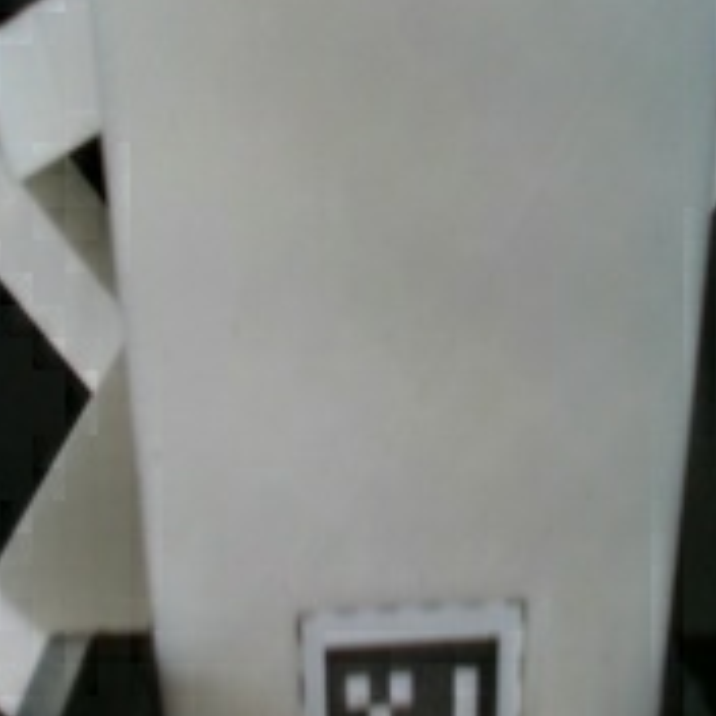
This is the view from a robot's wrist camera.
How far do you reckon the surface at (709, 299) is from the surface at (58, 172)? 237 millimeters
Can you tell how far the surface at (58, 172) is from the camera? 219 millimeters
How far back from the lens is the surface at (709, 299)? 243 millimeters
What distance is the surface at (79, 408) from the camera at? 248 millimeters
